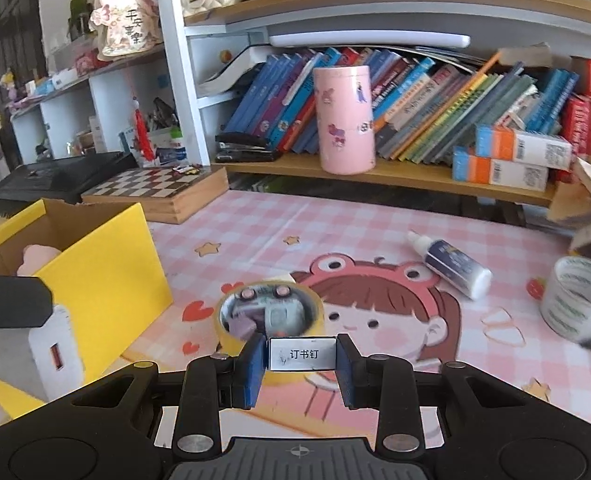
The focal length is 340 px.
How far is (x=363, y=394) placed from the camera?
9.0cm

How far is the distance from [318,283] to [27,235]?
1.290 feet

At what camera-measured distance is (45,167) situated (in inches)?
37.25

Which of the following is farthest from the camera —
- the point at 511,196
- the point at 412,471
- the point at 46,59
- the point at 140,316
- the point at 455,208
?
the point at 46,59

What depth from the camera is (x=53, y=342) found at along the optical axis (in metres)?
0.101

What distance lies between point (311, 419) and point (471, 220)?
0.350 metres

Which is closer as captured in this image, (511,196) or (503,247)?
(503,247)

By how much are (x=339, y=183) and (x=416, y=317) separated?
1.038ft

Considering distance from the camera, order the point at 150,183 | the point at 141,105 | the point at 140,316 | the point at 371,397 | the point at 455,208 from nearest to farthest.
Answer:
the point at 371,397 < the point at 140,316 < the point at 455,208 < the point at 150,183 < the point at 141,105

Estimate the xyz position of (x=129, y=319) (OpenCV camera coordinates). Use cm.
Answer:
(-15.7, 7.4, 29.9)

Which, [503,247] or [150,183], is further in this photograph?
[150,183]

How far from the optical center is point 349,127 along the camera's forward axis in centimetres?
47.6

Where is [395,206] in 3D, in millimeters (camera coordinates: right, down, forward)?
(156, -54, 530)

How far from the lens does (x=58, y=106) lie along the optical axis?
0.984m

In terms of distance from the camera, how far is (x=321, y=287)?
35.1 cm

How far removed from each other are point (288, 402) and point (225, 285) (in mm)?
168

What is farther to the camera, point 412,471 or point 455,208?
point 455,208

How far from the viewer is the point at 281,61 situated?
1.829 ft

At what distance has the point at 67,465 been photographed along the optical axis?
4.1 centimetres

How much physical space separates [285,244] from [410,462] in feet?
1.269

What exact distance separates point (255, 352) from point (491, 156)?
0.448 metres

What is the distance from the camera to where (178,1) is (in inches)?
19.13

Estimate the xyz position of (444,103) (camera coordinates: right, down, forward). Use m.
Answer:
(0.223, -0.208, 0.465)
